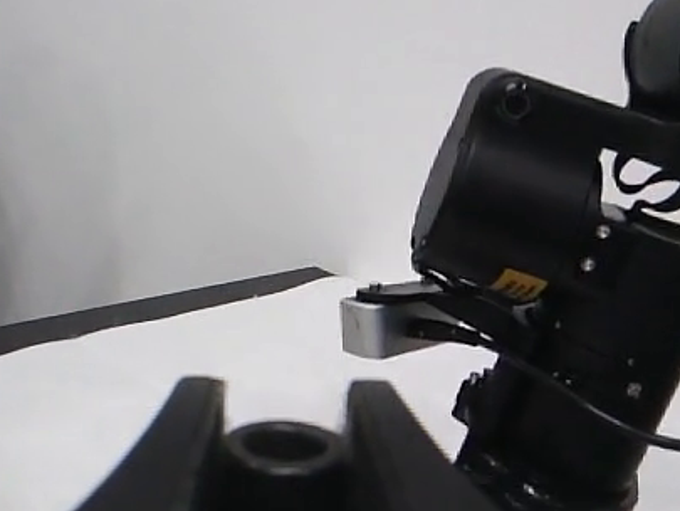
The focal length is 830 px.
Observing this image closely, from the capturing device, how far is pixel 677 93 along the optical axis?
0.979 feet

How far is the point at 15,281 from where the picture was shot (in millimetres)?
1383

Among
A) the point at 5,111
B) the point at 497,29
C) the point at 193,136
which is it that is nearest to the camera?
the point at 497,29

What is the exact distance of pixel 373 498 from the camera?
3.75 inches

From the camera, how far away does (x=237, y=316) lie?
77.5cm

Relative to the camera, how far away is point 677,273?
0.296m

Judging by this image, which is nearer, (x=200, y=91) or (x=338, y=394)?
(x=338, y=394)

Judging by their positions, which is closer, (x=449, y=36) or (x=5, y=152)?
(x=449, y=36)

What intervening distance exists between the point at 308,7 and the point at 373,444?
0.892m

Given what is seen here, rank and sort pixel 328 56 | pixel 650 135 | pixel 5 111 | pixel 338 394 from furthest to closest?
pixel 5 111 > pixel 328 56 > pixel 338 394 > pixel 650 135

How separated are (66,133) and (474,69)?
0.689 m

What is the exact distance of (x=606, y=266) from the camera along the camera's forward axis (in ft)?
0.992

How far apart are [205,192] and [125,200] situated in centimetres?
16.9

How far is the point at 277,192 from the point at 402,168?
0.590 ft

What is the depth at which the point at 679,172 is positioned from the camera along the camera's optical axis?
30.5 cm

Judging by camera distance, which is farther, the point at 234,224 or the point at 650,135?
the point at 234,224

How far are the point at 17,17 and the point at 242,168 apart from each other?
0.527 metres

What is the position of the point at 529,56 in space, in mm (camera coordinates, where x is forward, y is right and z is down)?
(796, 178, -189)

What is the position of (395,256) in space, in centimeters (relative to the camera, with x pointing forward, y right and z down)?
(91.7, 6.0, 0.1)

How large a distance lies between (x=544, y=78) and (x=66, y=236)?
80.3 cm

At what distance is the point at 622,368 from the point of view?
30.6 cm

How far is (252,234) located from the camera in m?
1.049

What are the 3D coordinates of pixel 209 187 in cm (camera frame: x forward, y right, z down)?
(108.0, -17.3, -9.0)
